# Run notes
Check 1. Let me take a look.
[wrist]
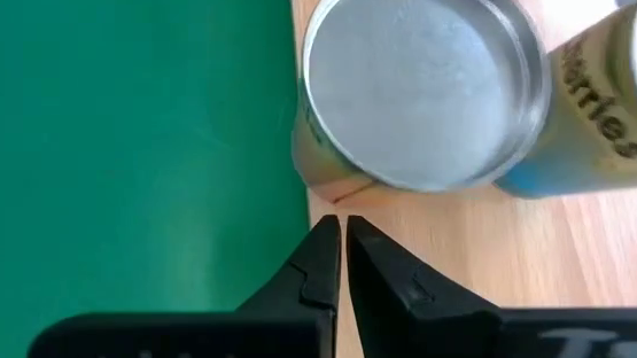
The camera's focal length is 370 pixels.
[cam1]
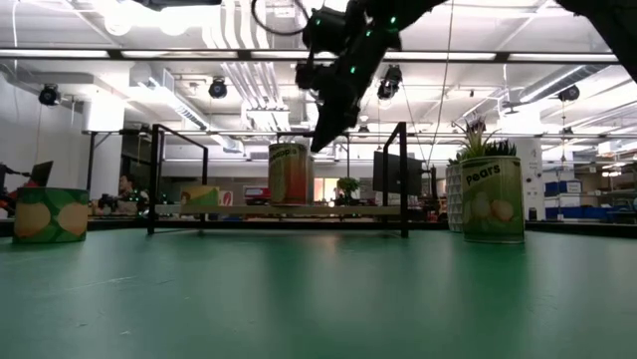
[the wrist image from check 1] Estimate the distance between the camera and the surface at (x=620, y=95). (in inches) 4.6
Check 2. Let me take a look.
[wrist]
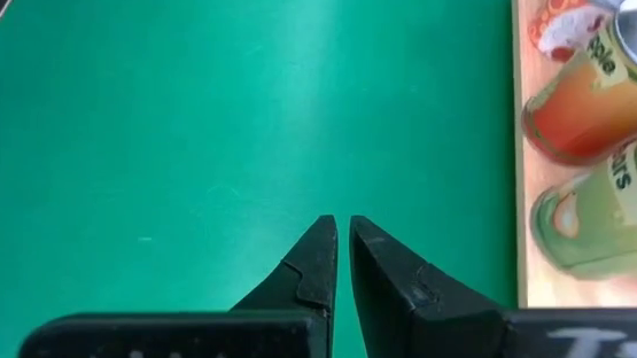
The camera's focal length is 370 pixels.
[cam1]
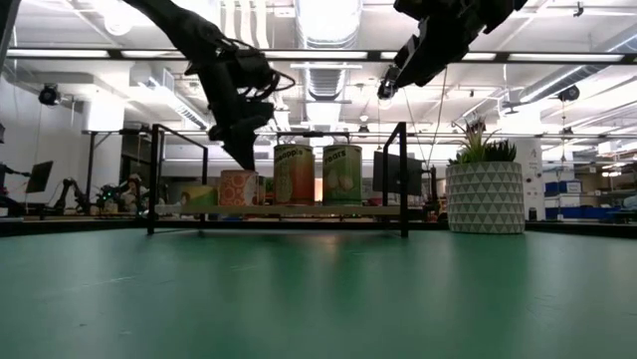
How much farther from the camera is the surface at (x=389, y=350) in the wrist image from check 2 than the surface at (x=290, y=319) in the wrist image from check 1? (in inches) 1.4
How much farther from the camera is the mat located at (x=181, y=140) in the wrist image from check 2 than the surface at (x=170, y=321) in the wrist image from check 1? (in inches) 11.8
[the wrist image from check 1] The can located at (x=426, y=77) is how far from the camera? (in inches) 4.3
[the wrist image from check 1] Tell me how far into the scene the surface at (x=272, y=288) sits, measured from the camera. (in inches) 2.6
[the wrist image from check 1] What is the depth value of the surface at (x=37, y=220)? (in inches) 8.9
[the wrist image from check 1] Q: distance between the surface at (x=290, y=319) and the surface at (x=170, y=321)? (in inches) 0.4
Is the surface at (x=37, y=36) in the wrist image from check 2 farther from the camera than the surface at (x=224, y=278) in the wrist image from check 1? Yes
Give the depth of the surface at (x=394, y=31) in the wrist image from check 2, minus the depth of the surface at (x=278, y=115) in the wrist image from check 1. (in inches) 5.3
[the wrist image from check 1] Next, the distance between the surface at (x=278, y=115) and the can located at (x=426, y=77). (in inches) 6.0
